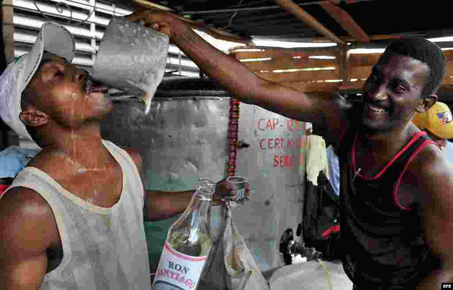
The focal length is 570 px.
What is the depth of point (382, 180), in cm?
167.5
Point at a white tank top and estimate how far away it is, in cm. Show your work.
Position in the image: (97, 232)
Edge pixels: (37, 169), (121, 289)
Size in the image = √((121 - 37)² + (289 - 169)²) = 146 px
Actual size ≈ 43.2 cm
Distance from the camera = focal length × actual size / size in the image = 570 × 43.2 / 146 = 168.7 cm
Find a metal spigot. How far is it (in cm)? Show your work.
Position in the image: (296, 248)
Edge pixels: (280, 241), (320, 258)
Size in the image = √((320 - 280)² + (258 - 241)²) = 43 px
Actual size ≈ 21.3 cm
Distance from the camera = focal length × actual size / size in the image = 570 × 21.3 / 43 = 282.3 cm
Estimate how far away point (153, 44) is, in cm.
152.5
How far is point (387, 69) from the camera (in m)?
1.651
